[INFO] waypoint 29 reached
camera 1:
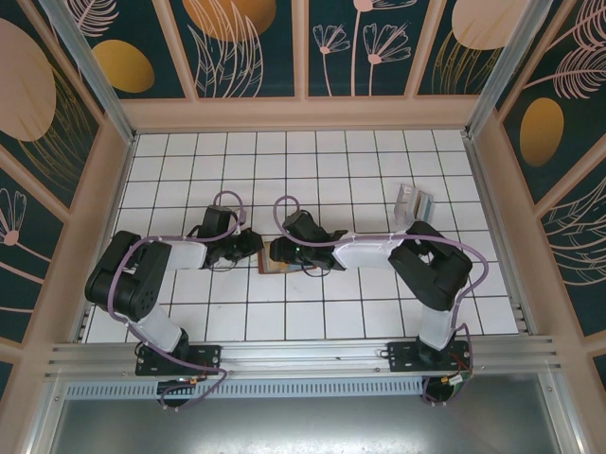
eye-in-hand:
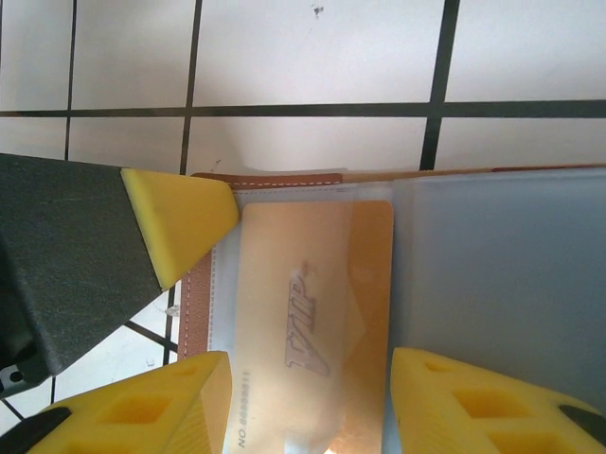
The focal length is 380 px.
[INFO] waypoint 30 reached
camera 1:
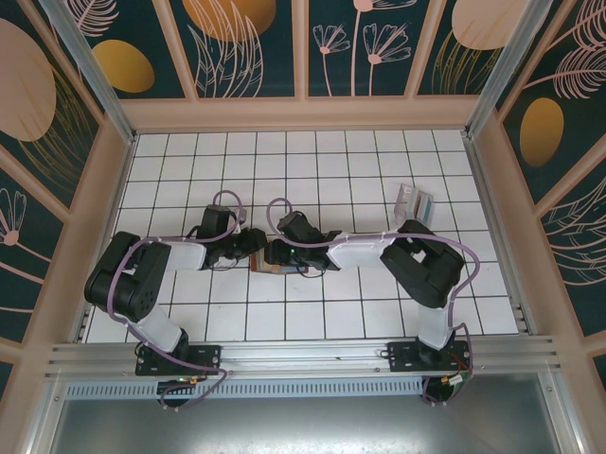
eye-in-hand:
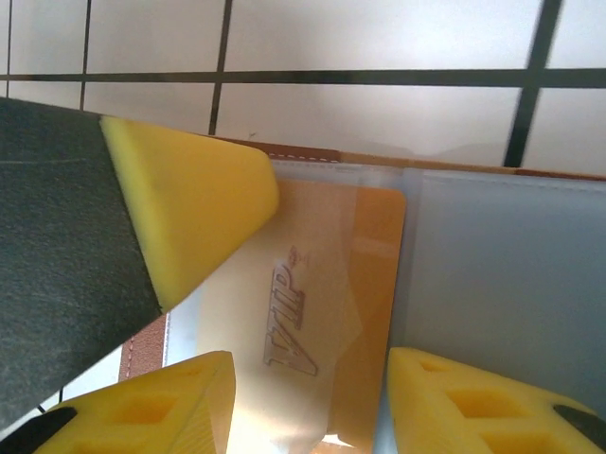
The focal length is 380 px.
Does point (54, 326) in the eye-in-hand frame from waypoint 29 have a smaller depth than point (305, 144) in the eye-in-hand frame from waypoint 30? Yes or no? yes
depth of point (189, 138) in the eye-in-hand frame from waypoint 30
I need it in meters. 0.071
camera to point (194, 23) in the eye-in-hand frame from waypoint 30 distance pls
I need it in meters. 0.141
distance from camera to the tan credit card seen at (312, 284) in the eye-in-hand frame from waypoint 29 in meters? 0.112
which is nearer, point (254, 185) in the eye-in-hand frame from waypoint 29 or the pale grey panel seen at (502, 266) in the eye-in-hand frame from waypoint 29 pale grey panel seen at (502, 266) in the eye-in-hand frame from waypoint 29
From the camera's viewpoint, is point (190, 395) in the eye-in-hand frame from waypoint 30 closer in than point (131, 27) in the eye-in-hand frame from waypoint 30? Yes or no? yes
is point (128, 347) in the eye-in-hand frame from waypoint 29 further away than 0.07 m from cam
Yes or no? yes
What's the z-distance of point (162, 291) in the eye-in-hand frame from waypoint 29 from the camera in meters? 0.104
